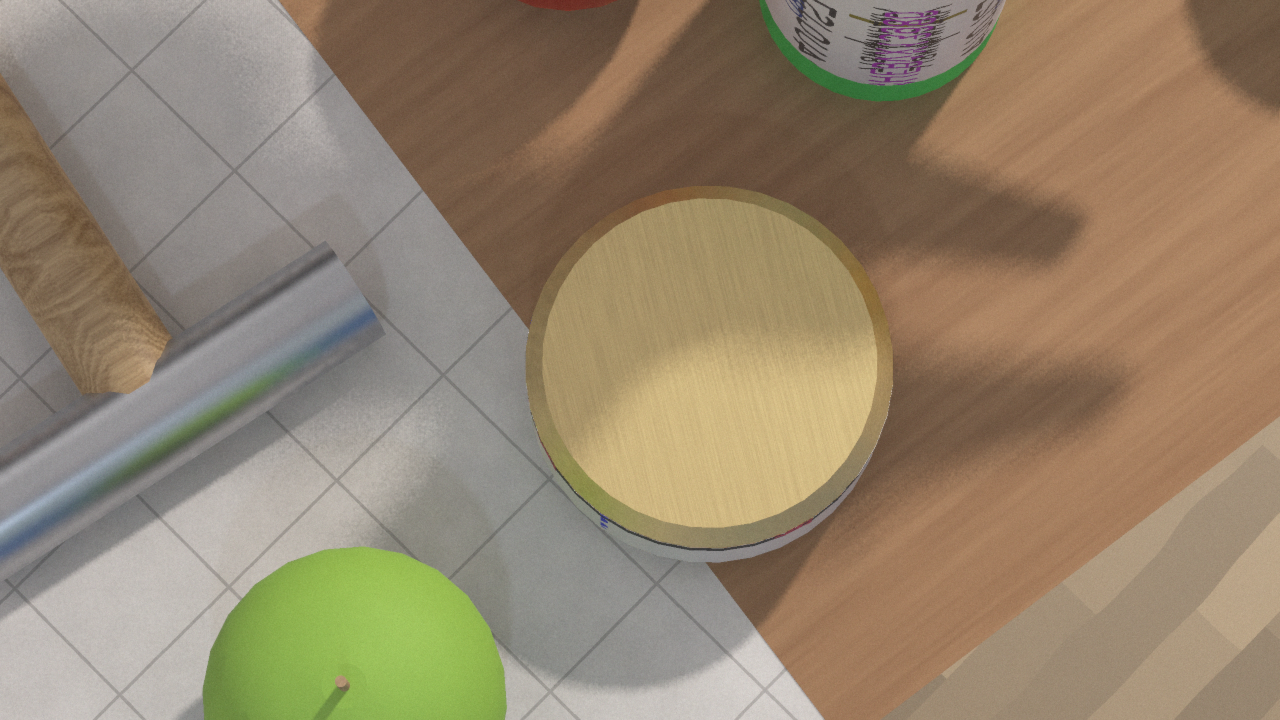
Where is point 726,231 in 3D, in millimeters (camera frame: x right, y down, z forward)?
(20, -30, 811)

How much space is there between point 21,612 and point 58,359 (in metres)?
0.061

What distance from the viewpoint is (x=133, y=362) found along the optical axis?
2.672 ft

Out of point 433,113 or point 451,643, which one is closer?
point 451,643

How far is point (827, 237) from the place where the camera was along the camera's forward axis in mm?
813

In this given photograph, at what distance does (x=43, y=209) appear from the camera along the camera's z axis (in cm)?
82.2

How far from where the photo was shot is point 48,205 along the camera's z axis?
2.698 feet

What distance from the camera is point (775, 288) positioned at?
2.652 ft

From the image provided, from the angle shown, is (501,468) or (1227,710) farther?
(1227,710)

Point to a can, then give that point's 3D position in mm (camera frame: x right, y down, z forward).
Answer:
[708,373], at (16, 3, 804)

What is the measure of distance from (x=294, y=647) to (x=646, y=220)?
130 mm

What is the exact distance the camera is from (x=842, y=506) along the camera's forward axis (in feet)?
2.737

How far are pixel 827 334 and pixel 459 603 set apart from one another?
10.5cm

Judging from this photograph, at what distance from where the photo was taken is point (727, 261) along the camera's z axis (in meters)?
0.809

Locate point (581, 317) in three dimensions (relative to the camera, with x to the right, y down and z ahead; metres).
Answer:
(-0.013, -0.010, 0.807)

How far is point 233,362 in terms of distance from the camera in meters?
0.814

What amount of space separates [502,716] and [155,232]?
152mm

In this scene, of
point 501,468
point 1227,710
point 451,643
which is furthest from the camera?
point 1227,710
